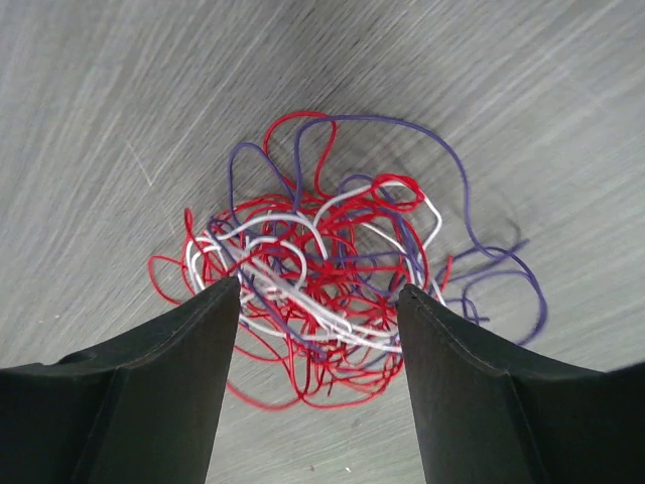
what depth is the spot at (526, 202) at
~18.8 centimetres.
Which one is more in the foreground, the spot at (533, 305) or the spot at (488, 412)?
The spot at (488, 412).
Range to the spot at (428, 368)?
~10.6 centimetres.
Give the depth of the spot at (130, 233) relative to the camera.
~24.6 centimetres.
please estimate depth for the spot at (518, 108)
~16.6 centimetres.
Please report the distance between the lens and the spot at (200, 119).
~19.6 centimetres.
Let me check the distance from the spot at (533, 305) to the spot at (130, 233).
~24.3 centimetres.
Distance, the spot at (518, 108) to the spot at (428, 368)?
~12.1 centimetres.
